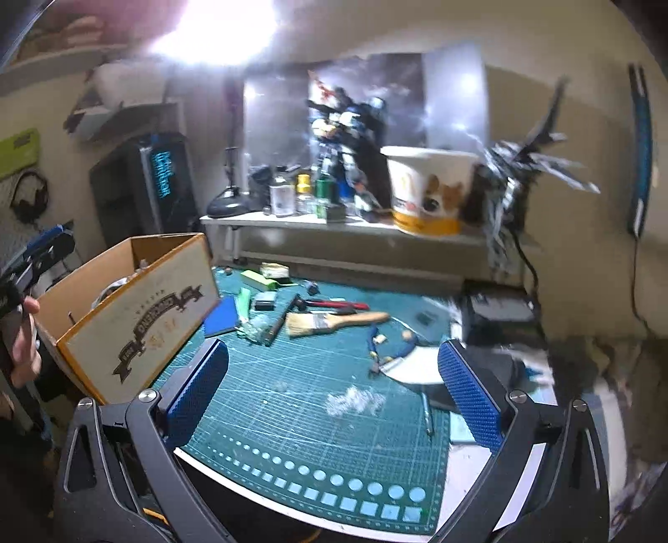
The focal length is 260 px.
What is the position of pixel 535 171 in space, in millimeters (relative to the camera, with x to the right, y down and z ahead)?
(299, -144, 272)

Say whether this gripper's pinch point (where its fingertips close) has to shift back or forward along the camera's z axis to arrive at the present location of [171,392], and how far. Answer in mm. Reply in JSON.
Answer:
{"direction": "back", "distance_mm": 60}

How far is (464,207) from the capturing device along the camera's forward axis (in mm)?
390

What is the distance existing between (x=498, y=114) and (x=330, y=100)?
1.277 feet

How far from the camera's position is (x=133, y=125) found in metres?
0.633

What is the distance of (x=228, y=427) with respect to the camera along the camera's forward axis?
0.855 feet

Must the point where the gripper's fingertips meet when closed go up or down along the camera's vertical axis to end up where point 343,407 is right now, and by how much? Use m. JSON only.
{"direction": "down", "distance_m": 0.137}

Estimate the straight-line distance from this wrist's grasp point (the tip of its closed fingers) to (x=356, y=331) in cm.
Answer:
30.6

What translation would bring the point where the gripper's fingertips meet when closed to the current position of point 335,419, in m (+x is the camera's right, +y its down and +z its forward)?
(0.004, 0.146, 0.148)

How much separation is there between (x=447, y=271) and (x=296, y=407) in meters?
0.434

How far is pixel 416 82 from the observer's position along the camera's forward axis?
0.443m

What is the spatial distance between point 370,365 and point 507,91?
25.22 inches

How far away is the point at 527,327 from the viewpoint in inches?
12.51

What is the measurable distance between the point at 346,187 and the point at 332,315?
0.838 ft

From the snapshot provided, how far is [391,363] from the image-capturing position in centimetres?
35.2

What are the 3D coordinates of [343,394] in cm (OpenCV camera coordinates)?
(1.5, 16.4, 31.1)

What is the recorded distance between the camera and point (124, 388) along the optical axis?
24.7 cm

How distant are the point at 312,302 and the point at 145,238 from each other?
413 mm

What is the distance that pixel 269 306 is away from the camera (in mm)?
486

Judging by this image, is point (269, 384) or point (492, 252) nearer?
point (269, 384)

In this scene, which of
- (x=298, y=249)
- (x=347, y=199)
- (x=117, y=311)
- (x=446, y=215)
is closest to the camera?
(x=117, y=311)

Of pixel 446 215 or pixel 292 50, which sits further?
pixel 292 50

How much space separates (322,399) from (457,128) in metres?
0.534

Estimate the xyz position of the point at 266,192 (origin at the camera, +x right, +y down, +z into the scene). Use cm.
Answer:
(-15.1, -17.7, 56.5)

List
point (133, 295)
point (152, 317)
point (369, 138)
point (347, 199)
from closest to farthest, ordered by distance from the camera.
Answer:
point (133, 295) → point (152, 317) → point (369, 138) → point (347, 199)

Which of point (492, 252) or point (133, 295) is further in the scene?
point (492, 252)

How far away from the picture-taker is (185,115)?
63.7 cm
